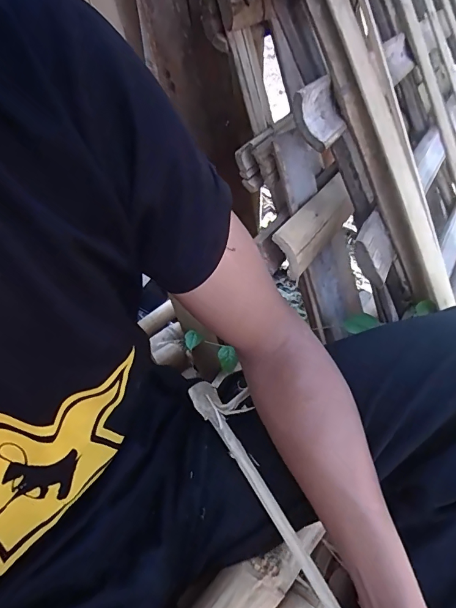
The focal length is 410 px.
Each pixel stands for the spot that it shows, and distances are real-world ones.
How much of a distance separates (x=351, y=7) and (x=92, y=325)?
1.082 ft

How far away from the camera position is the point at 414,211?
390 mm

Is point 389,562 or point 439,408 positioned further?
point 439,408

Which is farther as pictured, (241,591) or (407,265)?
(407,265)

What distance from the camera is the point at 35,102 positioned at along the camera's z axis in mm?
166

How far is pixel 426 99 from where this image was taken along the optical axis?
0.604 meters

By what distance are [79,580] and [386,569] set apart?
0.237 m

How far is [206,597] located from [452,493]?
0.763 ft

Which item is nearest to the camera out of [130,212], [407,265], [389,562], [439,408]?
[130,212]

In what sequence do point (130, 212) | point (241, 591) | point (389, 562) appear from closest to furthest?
point (130, 212) → point (389, 562) → point (241, 591)

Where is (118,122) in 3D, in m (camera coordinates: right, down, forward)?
(-0.049, -0.082, 0.185)

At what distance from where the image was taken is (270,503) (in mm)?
353

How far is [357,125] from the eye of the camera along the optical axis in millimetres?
367

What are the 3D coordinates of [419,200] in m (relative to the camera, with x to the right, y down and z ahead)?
(0.180, -0.097, 0.387)

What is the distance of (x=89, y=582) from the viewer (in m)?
0.339

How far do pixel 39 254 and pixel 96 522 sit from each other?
235 millimetres

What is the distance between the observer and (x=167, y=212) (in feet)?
0.775

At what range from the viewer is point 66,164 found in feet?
0.586

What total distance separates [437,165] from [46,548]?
0.619 m

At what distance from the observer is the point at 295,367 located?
325 millimetres

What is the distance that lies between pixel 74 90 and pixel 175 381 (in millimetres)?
314

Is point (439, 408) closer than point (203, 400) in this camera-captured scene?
Yes

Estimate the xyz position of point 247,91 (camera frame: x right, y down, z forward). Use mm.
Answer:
(19, -206, 400)
